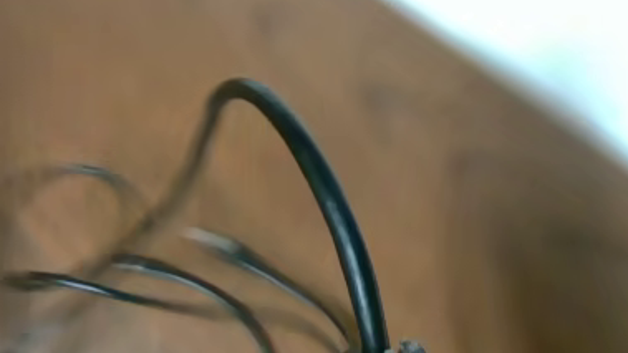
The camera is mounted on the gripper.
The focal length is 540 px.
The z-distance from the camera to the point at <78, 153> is 388 millimetres.
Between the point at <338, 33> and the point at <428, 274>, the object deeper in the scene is the point at <338, 33>.
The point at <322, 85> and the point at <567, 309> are 254 millimetres apart.
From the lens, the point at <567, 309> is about 381 millimetres away.
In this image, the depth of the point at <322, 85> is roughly 428 millimetres.
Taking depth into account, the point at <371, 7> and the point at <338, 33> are 42 millimetres apart.
